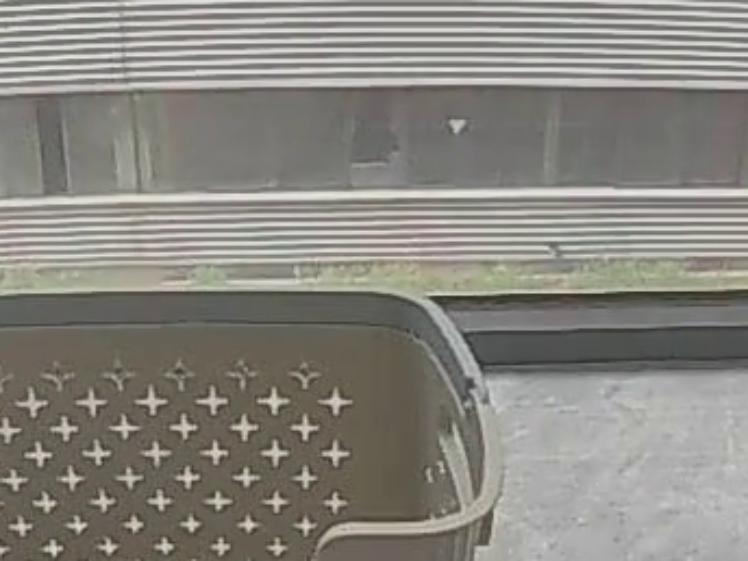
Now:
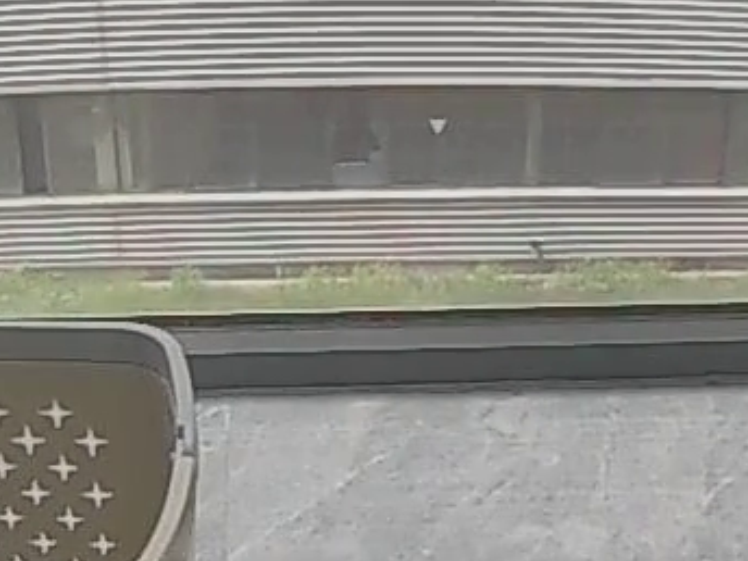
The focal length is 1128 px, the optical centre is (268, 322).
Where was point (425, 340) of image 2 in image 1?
[550, 321]
